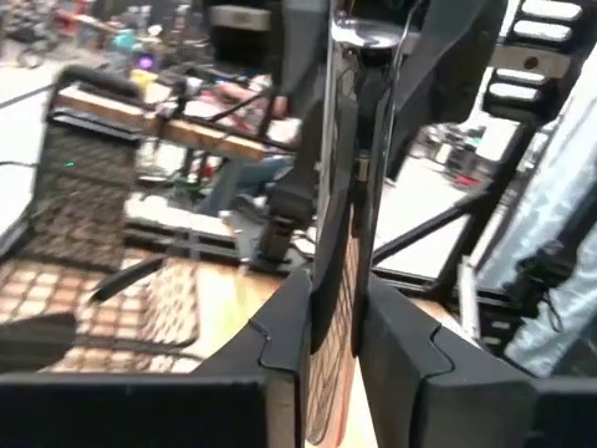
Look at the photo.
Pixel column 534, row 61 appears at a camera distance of 7.2 inches.
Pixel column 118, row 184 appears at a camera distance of 19.7 inches.
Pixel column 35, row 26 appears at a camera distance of 163.9 inches.
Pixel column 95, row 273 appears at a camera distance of 20.7 inches.
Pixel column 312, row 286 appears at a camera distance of 3.5 inches.
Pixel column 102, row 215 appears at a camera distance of 20.1 inches.
